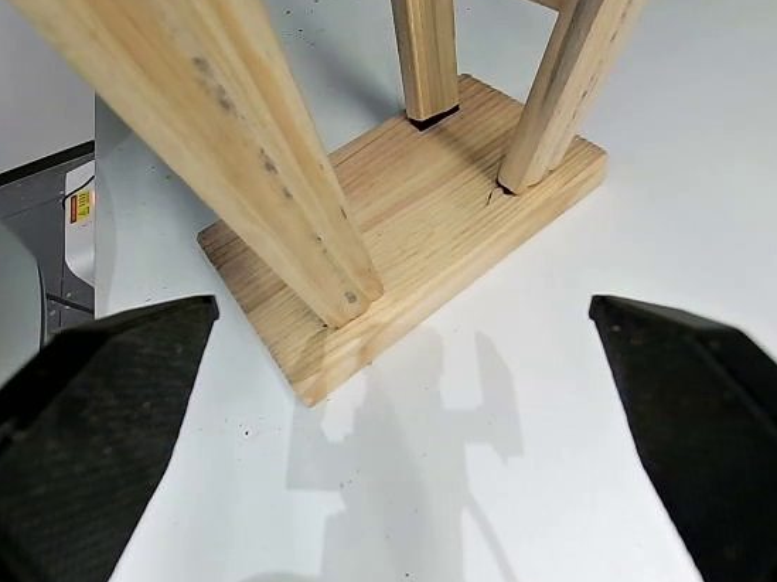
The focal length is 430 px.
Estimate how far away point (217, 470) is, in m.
0.212
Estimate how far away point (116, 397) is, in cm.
6.7
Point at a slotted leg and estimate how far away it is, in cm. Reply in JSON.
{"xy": [147, 0], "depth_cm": 8.8}
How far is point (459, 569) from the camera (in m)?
0.180
